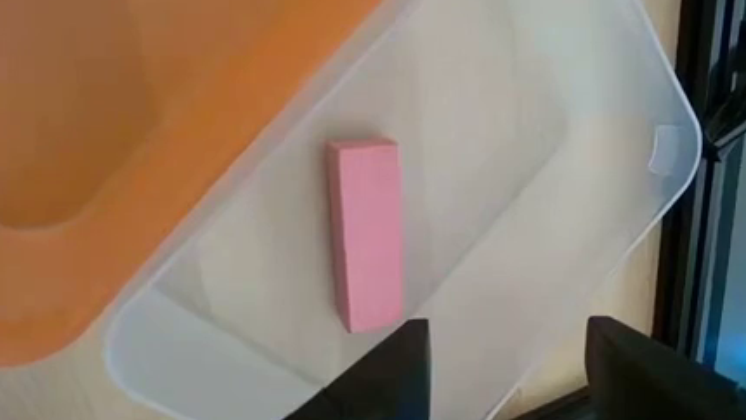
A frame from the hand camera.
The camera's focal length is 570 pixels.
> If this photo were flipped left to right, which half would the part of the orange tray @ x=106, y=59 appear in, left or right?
right
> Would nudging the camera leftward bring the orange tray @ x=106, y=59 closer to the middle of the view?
yes
